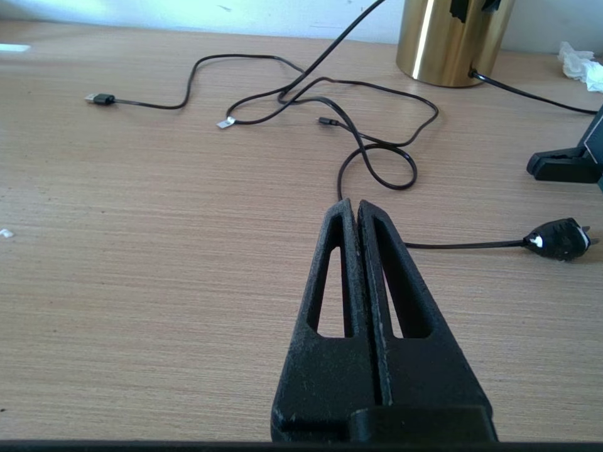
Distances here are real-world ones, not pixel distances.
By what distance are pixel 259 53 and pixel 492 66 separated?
0.292 metres

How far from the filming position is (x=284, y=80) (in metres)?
0.487

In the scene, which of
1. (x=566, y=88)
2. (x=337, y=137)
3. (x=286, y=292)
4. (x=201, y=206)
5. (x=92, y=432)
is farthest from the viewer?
(x=566, y=88)

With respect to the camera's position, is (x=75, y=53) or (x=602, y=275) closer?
(x=602, y=275)

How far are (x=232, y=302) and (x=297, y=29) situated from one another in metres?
0.437

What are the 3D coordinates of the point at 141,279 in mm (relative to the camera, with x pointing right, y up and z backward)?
(-114, -38, -294)

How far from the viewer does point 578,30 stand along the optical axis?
20.58 inches

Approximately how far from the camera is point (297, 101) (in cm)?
45.2

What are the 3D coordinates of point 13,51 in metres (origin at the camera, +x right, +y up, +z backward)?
(-0.331, 0.201, -0.481)

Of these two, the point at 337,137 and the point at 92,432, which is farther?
the point at 337,137

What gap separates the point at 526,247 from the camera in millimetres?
310

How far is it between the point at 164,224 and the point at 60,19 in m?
0.460

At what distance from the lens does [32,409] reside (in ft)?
0.767

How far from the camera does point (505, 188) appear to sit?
1.186ft

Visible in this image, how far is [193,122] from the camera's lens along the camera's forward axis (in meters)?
0.426

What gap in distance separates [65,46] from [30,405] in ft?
1.584

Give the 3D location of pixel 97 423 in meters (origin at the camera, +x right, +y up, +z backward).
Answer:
(-0.113, -0.109, -0.228)

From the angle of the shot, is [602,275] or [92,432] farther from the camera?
[602,275]

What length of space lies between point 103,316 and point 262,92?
0.301m

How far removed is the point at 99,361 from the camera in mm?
252

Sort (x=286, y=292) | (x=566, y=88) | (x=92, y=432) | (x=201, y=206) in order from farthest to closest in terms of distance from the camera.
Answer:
(x=566, y=88) > (x=201, y=206) > (x=286, y=292) > (x=92, y=432)

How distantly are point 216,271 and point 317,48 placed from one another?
0.378m

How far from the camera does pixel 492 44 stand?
0.443 meters
